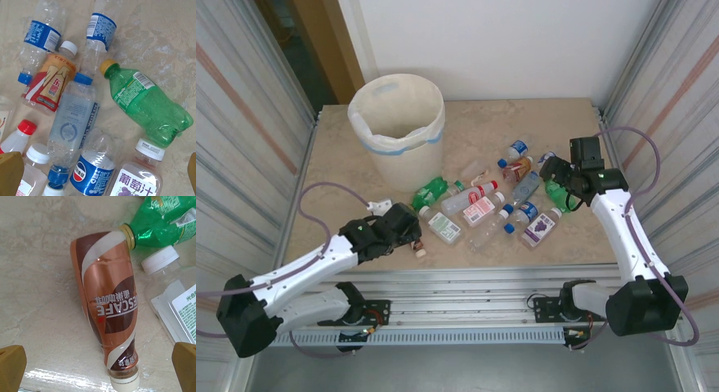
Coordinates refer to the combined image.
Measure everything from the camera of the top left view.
Q1. What is the true length of the yellow-capped green bottle at (152, 107), not its size in pixels? (in cm) Reply in plain English.
A1. 15.6 cm end to end.

Q2. Let me know the depth of the yellow-capped green bottle at (152, 107). (in cm) Reply in plain English.
A2. The camera is 21.5 cm from the yellow-capped green bottle at (152, 107).

Q3. Jaw opening for the yellow-capped green bottle at (152, 107)? (in cm) Reply in plain English.
A3. Something like 5.9 cm.

